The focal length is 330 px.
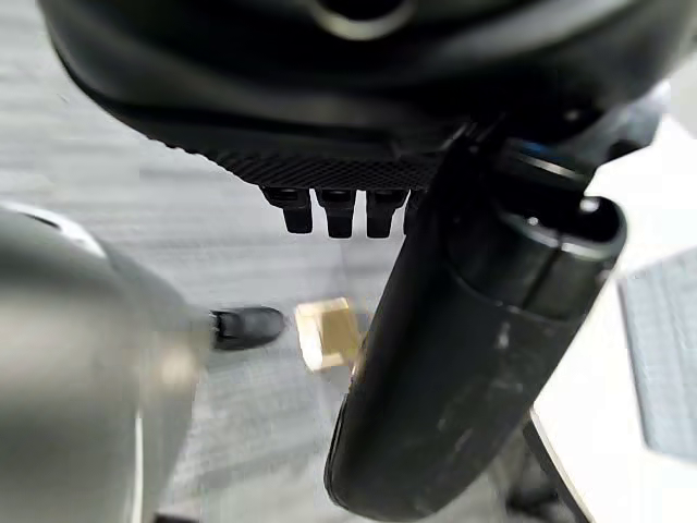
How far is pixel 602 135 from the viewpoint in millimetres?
48

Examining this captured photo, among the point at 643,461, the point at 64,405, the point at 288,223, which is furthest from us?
the point at 643,461

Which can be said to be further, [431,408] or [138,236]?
[138,236]

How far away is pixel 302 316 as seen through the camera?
2.128 feet

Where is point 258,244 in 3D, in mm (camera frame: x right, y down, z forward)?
(-211, -62, 659)

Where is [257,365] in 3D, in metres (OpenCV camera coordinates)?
(-0.193, 0.161, 0.595)

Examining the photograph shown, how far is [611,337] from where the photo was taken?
0.391 meters

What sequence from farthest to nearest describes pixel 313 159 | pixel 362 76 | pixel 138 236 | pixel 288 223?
1. pixel 138 236
2. pixel 288 223
3. pixel 313 159
4. pixel 362 76

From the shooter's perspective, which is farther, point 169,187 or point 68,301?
point 169,187

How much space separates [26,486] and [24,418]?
0.057ft

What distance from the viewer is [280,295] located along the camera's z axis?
2.116 feet

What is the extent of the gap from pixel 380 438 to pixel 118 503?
0.362 feet

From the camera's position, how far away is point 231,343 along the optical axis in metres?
0.544

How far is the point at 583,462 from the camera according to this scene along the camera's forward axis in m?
0.316

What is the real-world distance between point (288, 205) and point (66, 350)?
83 mm

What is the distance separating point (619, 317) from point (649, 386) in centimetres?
8.1

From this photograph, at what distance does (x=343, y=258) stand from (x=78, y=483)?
632mm

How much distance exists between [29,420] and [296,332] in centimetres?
55.5

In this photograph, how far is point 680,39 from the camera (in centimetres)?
4.1

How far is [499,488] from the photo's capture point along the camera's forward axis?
2.292ft

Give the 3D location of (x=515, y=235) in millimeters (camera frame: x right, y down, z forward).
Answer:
(19, -5, 42)

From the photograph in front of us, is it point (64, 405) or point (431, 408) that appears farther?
point (64, 405)

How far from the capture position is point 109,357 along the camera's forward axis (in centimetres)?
11.4
